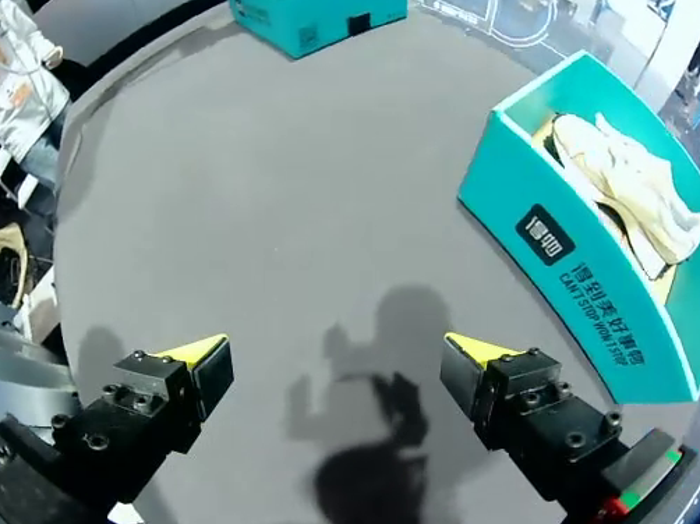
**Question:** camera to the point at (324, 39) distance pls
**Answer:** 44.7 cm

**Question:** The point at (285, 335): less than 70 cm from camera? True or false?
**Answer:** true

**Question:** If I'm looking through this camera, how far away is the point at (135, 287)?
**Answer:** 32.8 cm

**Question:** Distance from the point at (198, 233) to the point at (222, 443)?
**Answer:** 26.2 cm

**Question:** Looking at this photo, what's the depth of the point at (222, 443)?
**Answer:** 26.2 cm

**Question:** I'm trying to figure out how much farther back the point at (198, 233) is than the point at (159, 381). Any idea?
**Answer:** 28.2 cm

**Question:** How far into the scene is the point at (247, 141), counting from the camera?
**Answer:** 39.1 cm

